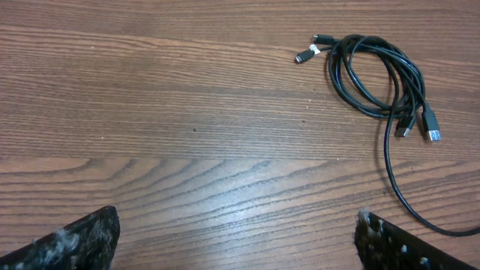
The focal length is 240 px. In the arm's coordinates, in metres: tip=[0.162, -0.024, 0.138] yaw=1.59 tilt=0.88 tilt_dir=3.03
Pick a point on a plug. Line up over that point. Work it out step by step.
Plug: pixel (407, 122)
Spot straight below the gripper: (213, 233)
Offset right in the image ≈ 0.234 m
Offset up in the image ≈ 0.131 m
Image right, in the arm's axes = (cos(yaw), sin(yaw)) = (cos(1.59), sin(1.59)) = (-0.019, 1.000)
Image up, in the arm's axes = (-sin(yaw), cos(yaw)) = (-1.000, -0.019)
Move = offset right * image right + offset up * image up = 0.234 * (-0.019, 1.000) + 0.131 * (-1.000, -0.019) = (-0.135, 0.232) m
Goal = tip + move = (0.162, -0.024) + (-0.135, 0.232) = (0.027, 0.208) m
Length of the move = sqrt((-0.135)^2 + 0.232^2) = 0.268 m
Already lined up (within 0.02 m)? 0.268 >= 0.02, so no
